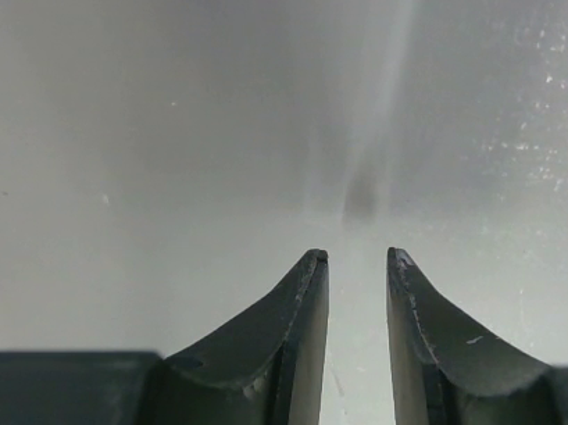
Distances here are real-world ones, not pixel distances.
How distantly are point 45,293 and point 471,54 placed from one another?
0.527 feet

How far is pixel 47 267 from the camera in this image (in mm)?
191

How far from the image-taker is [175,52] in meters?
0.142

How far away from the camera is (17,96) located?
156 millimetres

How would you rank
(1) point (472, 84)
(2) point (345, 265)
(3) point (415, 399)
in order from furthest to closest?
(2) point (345, 265) > (1) point (472, 84) > (3) point (415, 399)

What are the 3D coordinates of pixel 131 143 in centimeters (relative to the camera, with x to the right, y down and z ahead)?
(-4.3, -2.0, 16.0)

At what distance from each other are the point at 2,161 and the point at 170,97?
57mm

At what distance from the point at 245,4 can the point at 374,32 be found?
32mm

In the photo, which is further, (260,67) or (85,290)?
(85,290)

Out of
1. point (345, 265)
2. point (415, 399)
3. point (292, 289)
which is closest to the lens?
point (415, 399)

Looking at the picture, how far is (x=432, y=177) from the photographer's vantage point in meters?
0.153

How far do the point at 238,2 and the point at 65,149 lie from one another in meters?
0.068

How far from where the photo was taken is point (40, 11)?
0.141m

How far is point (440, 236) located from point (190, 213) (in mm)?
78

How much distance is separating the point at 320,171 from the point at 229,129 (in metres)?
0.028

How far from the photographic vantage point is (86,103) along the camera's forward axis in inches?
6.06

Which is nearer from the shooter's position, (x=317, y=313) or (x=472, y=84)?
(x=317, y=313)

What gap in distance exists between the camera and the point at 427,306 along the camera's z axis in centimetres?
9.9

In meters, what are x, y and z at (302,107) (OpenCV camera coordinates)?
(0.005, -0.028, 0.146)

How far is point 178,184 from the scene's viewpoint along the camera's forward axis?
0.166m

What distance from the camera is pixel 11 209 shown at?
0.179 m

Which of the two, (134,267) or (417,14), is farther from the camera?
(134,267)

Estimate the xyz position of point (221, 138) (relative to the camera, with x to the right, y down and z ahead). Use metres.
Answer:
(-0.017, -0.021, 0.155)
